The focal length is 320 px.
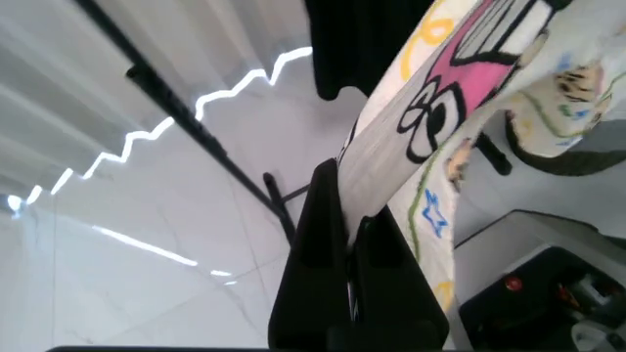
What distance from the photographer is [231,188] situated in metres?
1.221

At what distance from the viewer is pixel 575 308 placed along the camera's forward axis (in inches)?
27.01

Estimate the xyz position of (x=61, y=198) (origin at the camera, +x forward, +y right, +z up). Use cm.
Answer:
(135.2, -108.4, -8.4)

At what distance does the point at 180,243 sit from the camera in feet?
3.823

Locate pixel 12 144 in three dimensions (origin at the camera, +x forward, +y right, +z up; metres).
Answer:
(1.153, -1.106, 0.127)

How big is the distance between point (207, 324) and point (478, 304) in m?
0.809

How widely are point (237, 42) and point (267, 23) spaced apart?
13.7 cm

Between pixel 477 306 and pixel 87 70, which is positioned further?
pixel 87 70

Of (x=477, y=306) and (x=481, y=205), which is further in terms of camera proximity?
(x=481, y=205)

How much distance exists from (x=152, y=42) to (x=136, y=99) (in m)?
0.252

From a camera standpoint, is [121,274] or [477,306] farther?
[121,274]

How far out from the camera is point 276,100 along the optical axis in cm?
134.2

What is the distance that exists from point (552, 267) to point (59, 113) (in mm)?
1583

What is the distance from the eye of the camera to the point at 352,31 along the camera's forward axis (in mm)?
627

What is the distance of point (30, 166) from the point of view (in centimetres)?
126.9

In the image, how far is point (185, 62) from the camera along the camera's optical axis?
1333mm

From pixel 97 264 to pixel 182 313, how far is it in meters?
0.422

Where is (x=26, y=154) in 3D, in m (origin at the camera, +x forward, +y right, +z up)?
(1.210, -1.104, 0.095)

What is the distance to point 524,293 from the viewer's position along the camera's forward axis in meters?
0.673

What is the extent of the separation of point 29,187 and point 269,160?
1058mm

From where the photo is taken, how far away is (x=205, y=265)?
43.88 inches
